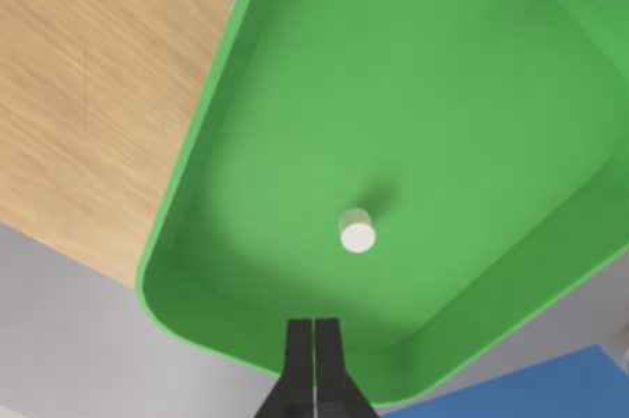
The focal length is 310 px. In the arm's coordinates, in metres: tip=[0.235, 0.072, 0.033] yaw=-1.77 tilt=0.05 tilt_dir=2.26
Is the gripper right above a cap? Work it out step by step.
Cap: pixel (356, 230)
Spot straight below the gripper: (316, 205)
Error right in the picture ≈ 0.027 m
Error up in the picture ≈ -0.007 m
Picture right, in the arm's axes = (cos(yaw), sin(yaw)) = (cos(-1.77), sin(-1.77)) = (-0.198, -0.980)
Picture up, in the arm's axes = (-sin(yaw), cos(yaw)) = (0.980, -0.198)
Move = error right × picture right + error up × picture up = 0.027 × (-0.198, -0.980) + (-0.007) × (0.980, -0.198) = (-0.012, -0.025) m
New position = tip + move = (0.235, 0.072) + (-0.012, -0.025) = (0.223, 0.047) m
Length of the move = √((-0.012)² + (-0.025)²) = 0.028 m
Lined up (within 0.02 m)? 0.028 ≥ 0.02, so no
